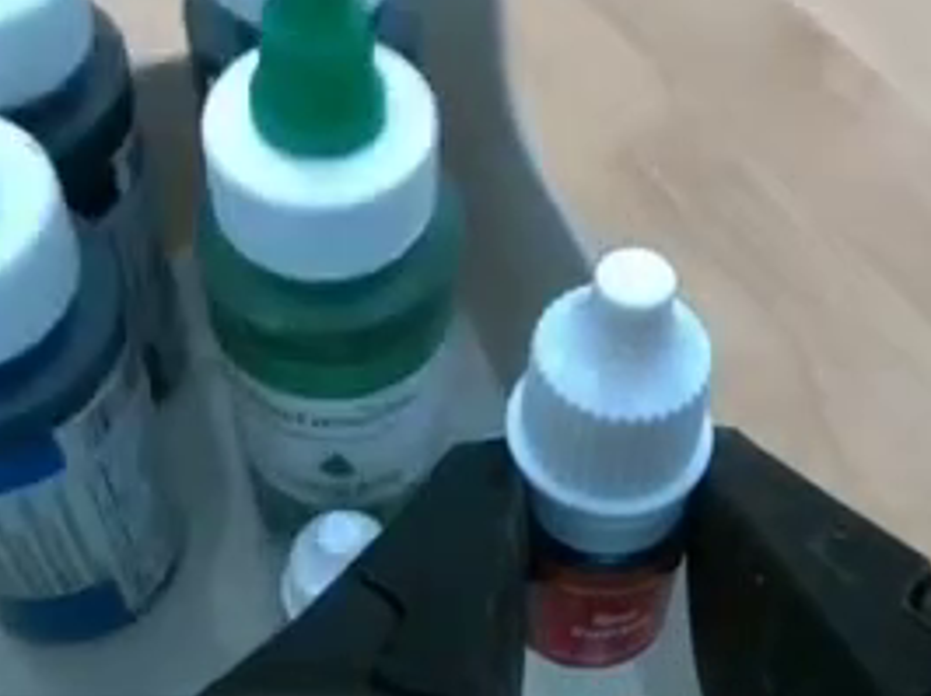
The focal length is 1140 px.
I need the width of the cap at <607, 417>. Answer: Approx. 1.6 centimetres.
